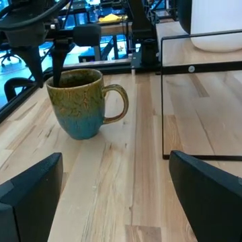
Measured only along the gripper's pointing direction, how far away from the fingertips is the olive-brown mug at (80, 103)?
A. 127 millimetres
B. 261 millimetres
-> B
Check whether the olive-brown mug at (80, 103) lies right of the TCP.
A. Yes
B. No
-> B
